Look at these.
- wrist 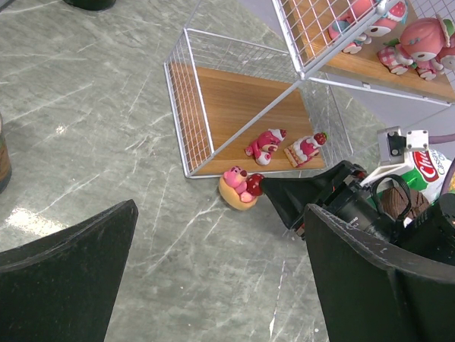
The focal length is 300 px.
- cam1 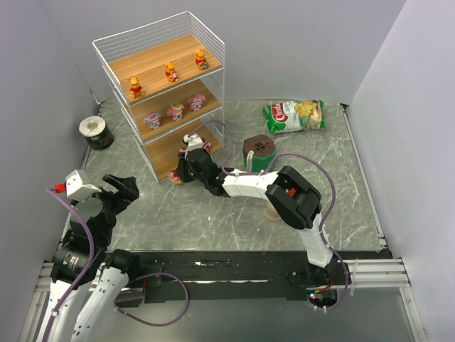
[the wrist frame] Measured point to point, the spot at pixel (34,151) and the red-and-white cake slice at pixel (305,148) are 0.39 meters apart.
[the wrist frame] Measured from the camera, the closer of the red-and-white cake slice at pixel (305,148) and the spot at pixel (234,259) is the spot at pixel (234,259).
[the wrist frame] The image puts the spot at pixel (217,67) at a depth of 0.54 meters.
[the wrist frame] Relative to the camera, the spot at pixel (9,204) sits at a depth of 0.31 meters.
